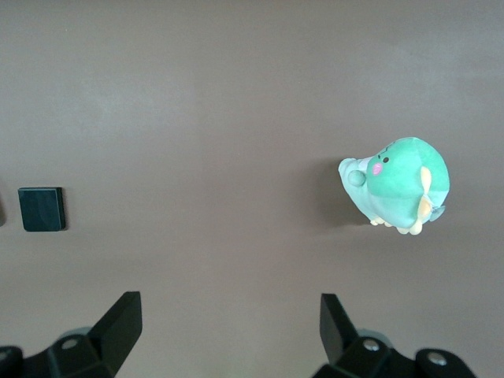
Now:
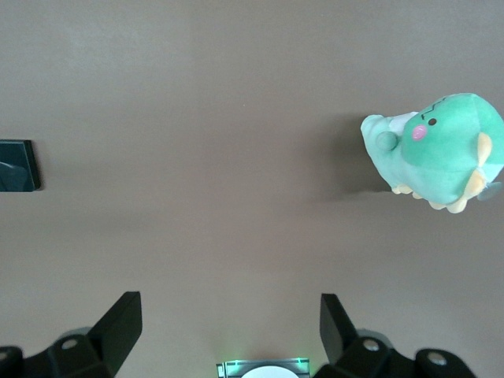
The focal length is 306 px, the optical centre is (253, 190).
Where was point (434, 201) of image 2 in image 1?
[398, 226]
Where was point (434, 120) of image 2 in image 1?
[387, 159]
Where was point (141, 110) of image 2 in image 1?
[154, 160]
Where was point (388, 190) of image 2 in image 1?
[368, 223]
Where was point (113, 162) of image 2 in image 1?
[128, 204]
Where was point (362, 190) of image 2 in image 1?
[345, 223]
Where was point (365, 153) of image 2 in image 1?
[344, 190]
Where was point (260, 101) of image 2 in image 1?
[252, 150]
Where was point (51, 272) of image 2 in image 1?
[67, 307]
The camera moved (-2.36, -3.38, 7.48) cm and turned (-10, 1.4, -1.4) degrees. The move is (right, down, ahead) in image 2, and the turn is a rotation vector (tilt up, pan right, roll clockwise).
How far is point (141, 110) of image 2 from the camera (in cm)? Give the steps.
Same point in image 1: (154, 160)
Lens distortion: small
Without the rotation = (154, 160) rotated by (10, -1.4, 1.4) degrees = (144, 101)
Parallax in y = 101 − 110 = -9 px, too small to triangulate
Depth ≈ 46.9 cm
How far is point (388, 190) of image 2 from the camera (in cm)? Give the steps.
Same point in image 1: (368, 223)
Lens distortion: small
Without the rotation = (368, 223) rotated by (10, -1.4, 1.4) degrees = (359, 172)
Parallax in x = 359 − 388 = -29 px
Pixels from centre = 359 − 253 = 106 px
Depth = (focal length × move right − pixels from centre × move ahead) ÷ parallax = (306 × (-2.36) − 106 × 7.48) ÷ (-29) = (-722.16 − 792.88) ÷ (-29) = -1515.04 ÷ (-29) = 52.2 cm
